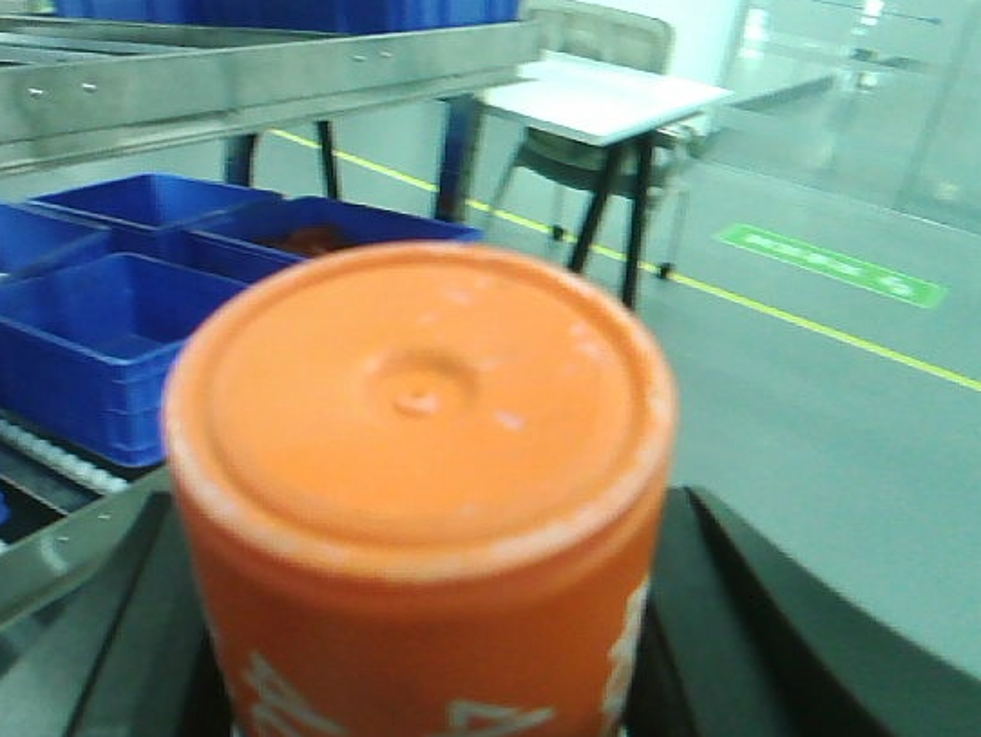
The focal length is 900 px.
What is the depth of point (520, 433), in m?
0.079
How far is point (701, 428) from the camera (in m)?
1.954
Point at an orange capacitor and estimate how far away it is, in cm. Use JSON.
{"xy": [417, 426], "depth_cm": 8.0}
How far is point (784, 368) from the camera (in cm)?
221.8
